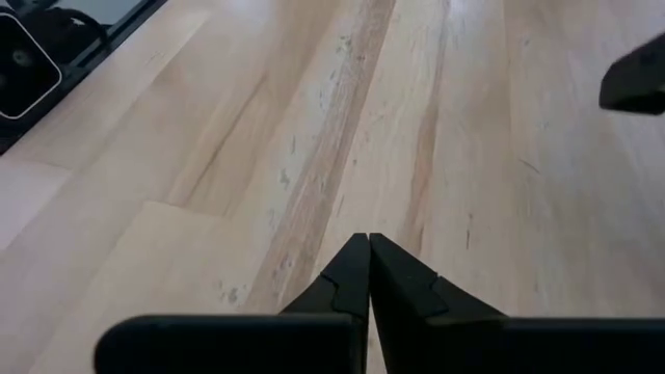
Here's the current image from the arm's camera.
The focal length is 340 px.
Question: Depth reading at the surface at 519,172? In metres, please.
Answer: 0.192

Question: Which one is more in the foreground, the surface at 174,242 or the surface at 596,85?
Answer: surface at 174,242

Question: What is the depth value of the surface at 157,265? In metres, please.
Answer: 0.153

Question: How far do you reckon the surface at 519,172 is from the surface at 596,85? In metres, please.
Answer: 0.114

Question: i need the depth for the surface at 291,236
In metres, please.
Answer: 0.165

Question: What distance separates the surface at 560,313 from the camera? In metres, please.
Answer: 0.149

Question: Please tell me the depth of the surface at 50,349 as seen from the camera. In metres, please.
Answer: 0.133

